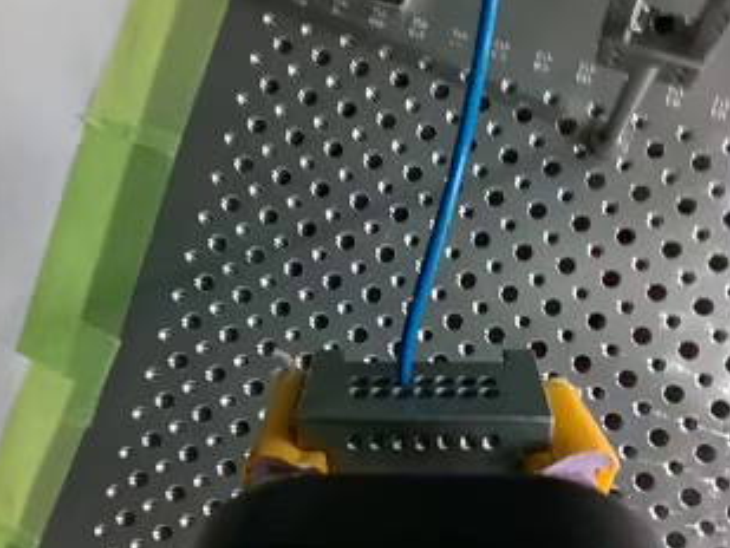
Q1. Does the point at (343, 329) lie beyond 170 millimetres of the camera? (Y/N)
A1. Y

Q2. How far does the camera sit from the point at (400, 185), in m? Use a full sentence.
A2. From the lens, the point at (400, 185) is about 0.332 metres away.

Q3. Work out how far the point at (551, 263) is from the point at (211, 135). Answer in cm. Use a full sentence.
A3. The distance separating the point at (551, 263) and the point at (211, 135) is roughly 17.4 centimetres.

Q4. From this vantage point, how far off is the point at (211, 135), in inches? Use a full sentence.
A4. Measured from the camera, the point at (211, 135) is 13.9 inches away.

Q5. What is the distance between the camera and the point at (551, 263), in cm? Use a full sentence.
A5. Looking through the camera, the point at (551, 263) is about 31.5 centimetres away.

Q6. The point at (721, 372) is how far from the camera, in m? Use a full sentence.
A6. The camera sees the point at (721, 372) at a depth of 0.296 metres.

